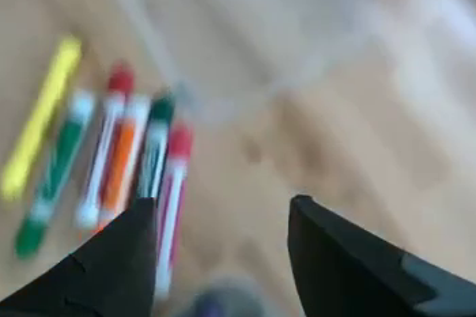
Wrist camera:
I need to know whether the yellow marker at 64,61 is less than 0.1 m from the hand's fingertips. nope
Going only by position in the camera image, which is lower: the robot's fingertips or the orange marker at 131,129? the robot's fingertips
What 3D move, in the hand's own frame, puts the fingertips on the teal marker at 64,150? left by 0.099 m, down by 0.059 m, forward by 0.197 m
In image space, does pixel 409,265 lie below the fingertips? yep
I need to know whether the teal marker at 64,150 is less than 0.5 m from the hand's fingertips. yep
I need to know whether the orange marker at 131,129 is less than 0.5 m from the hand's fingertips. yep
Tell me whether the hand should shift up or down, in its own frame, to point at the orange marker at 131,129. down
